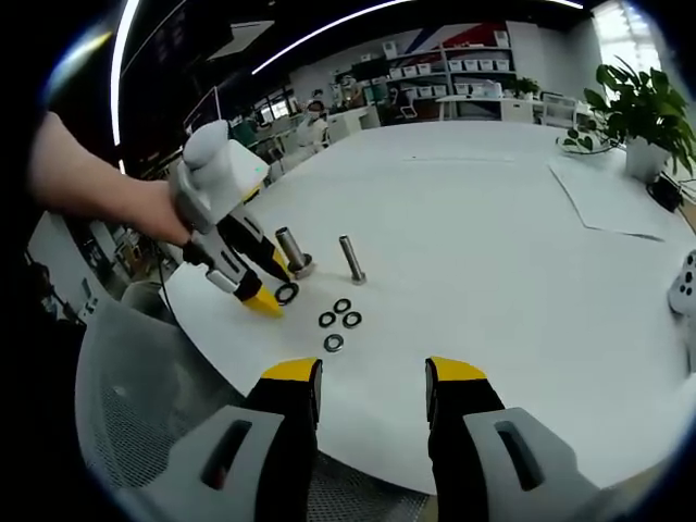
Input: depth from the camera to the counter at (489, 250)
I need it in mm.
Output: 236 mm
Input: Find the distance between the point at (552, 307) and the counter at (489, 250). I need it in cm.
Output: 10.1 cm
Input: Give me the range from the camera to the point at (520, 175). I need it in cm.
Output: 34.9 cm
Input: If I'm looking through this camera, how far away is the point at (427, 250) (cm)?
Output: 26.5 cm
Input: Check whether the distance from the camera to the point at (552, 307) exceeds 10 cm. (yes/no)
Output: yes
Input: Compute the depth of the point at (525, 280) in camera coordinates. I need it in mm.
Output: 191 mm
